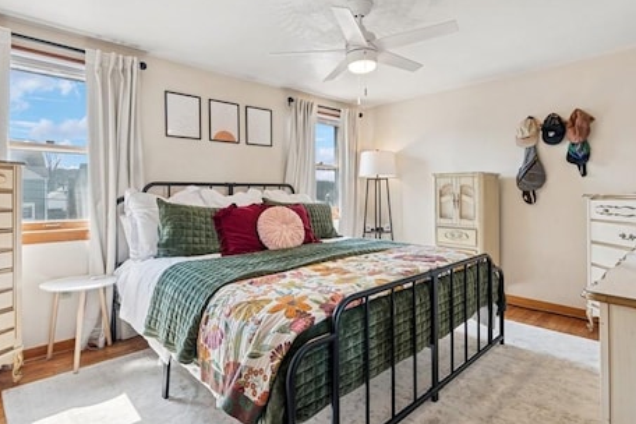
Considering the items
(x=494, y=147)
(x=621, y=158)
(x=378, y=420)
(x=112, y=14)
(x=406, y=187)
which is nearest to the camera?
(x=378, y=420)

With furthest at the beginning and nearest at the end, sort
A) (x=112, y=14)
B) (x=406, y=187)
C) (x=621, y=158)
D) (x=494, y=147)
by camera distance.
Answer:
(x=406, y=187) > (x=494, y=147) > (x=621, y=158) > (x=112, y=14)

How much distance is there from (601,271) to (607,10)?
1963 mm

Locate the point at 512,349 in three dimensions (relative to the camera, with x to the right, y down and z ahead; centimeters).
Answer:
(146, 102, 283)

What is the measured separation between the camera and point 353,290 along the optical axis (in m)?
1.78

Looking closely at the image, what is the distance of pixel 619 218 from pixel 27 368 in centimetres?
442

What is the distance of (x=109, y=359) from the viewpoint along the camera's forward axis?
109 inches

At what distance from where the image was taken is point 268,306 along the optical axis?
1613mm

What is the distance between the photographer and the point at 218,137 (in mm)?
3746

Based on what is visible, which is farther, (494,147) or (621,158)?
(494,147)

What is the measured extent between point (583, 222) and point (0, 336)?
4.54 m

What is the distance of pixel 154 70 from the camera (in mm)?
3290

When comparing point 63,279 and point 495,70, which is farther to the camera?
point 495,70

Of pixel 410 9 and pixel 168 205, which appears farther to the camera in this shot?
pixel 168 205

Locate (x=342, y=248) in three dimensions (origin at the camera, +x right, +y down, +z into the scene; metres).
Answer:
(0.19, 0.27, 2.80)

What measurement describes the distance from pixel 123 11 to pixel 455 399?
3226mm

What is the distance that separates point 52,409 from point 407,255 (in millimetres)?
2257

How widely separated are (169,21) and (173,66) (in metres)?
0.85

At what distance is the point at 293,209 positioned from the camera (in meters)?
3.22

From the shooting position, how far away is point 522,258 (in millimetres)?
3901

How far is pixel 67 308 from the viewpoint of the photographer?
2938 mm

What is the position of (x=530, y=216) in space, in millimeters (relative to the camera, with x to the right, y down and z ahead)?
(2195, 39, 3805)

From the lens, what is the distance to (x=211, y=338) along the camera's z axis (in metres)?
1.71
